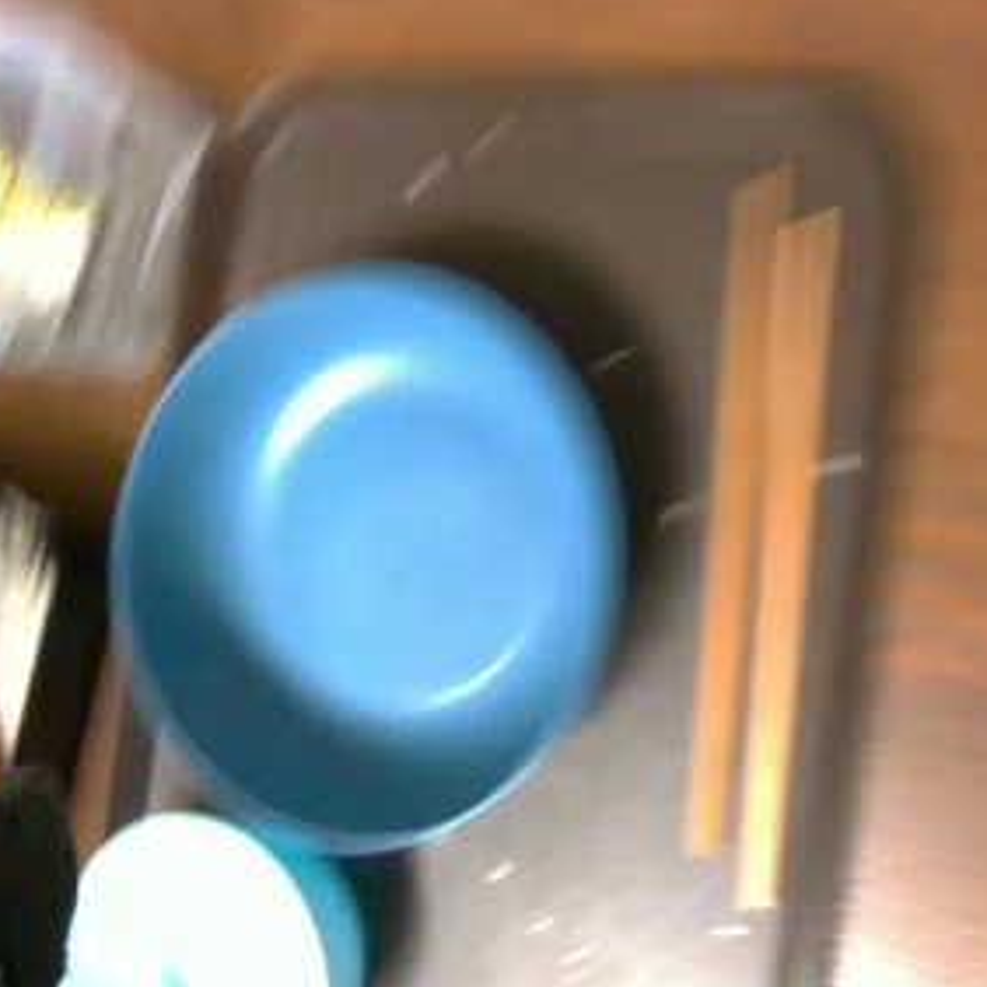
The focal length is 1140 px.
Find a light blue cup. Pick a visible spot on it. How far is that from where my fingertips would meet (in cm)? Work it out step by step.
Where the fingertips would meet: at (624, 856), depth ≈ 9.5 cm
Light blue cup: at (369, 512), depth ≈ 45.8 cm
Ahead = object depth − fingertip depth = 45.8 − 9.5 = 36.3 cm
Right of the fingertips ≈ -10.3 cm
Down from the fingertips ≈ -0.5 cm
Total distance = √(ahead² + right² + down²) = √(36.3² + (-10.3)² + (-0.5)²) = 37.7 cm
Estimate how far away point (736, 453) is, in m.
0.410
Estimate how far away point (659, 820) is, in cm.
41.0
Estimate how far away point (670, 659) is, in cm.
41.3
